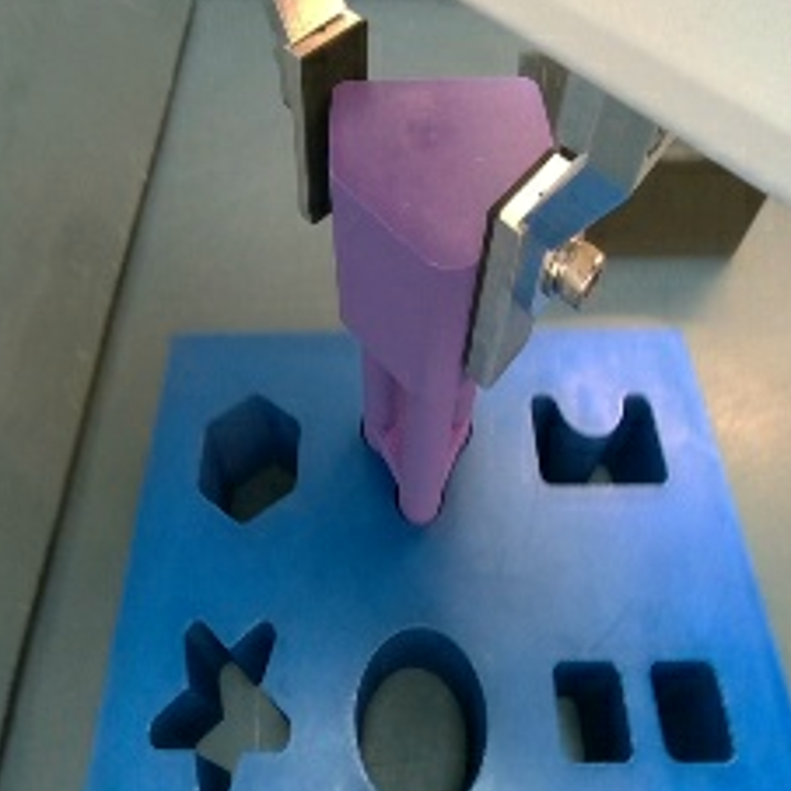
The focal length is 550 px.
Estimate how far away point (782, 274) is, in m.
0.319
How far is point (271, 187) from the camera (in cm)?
35.5
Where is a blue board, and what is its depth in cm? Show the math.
Position in the image: (586, 554)
Edges: (131, 574), (750, 574)
Apparent span = 750 − 131 = 619 px
True span ≈ 22.5 cm
Depth = focal length × true span ÷ apparent span = 550 × 22.5 ÷ 619 = 20.0 cm
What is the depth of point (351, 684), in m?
0.182
